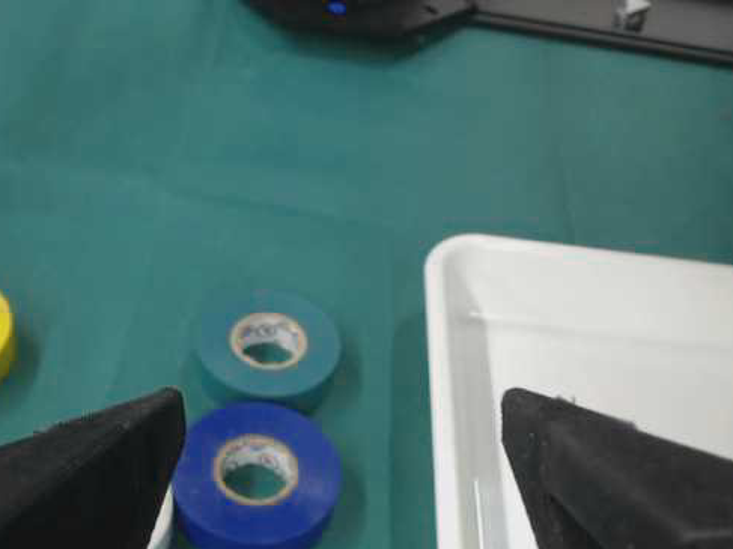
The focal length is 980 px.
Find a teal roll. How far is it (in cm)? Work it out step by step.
Pixel: (268, 346)
Edges: (196, 340), (339, 357)
Size in the image = sqrt((339 - 196)**2 + (357 - 340)**2) = 144 px
Physical size ~ 6.8 cm
Depth = focal length * physical size / size in the image = 980 * 6.8 / 144 = 46.3 cm
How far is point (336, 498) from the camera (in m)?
0.409
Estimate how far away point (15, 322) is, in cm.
47.2
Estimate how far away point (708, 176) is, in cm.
65.9
